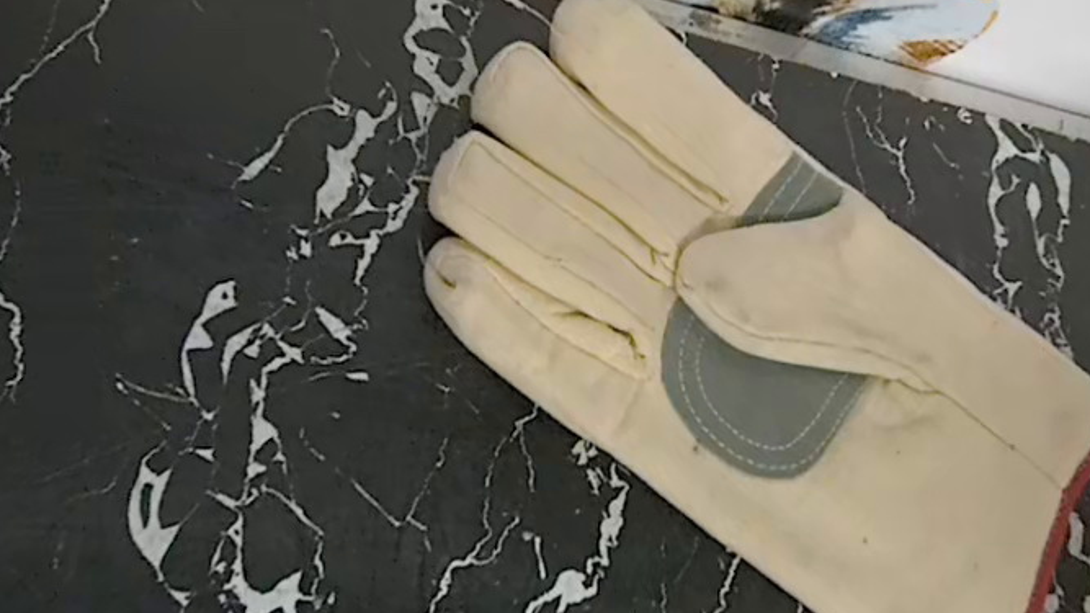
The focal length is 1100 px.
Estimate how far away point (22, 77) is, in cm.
32.6
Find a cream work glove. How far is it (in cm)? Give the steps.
Position in the image: (670, 275)
Edge pixels: (472, 112), (1050, 580)
Apparent size = sqrt((1050 - 472)**2 + (580 - 112)**2) = 744 px
Actual size ~ 24.1 cm
Distance = focal length * actual size / apparent size = 1100 * 24.1 / 744 = 35.6 cm
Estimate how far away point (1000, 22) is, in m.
0.454
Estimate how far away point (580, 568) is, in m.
0.326
